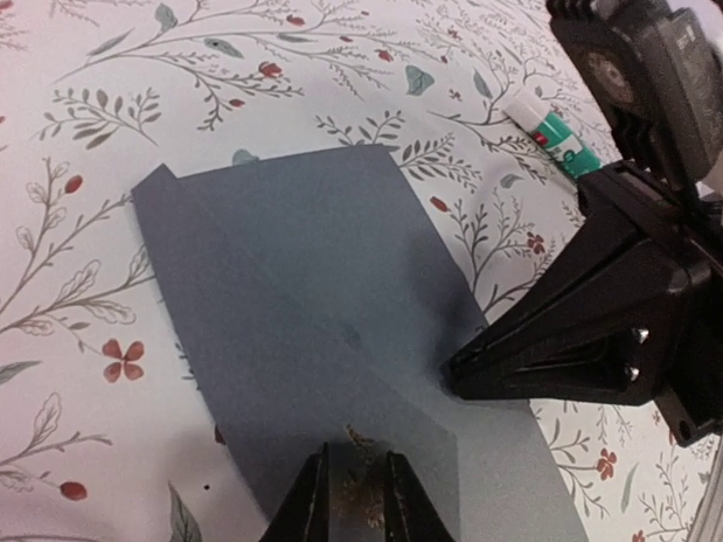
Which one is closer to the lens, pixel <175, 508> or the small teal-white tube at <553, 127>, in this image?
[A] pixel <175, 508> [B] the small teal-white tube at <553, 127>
A
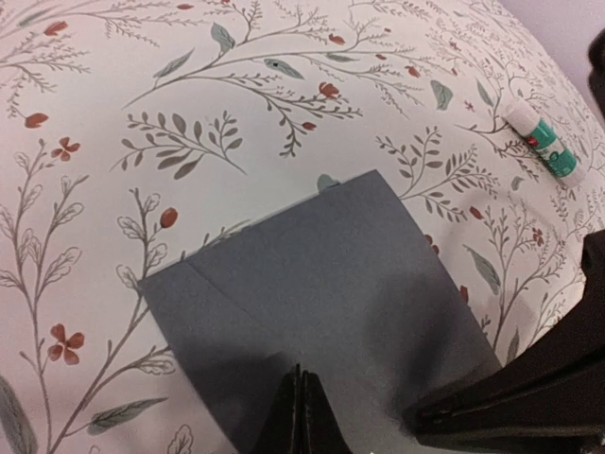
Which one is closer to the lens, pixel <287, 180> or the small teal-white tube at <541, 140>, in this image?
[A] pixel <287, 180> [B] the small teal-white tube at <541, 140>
A
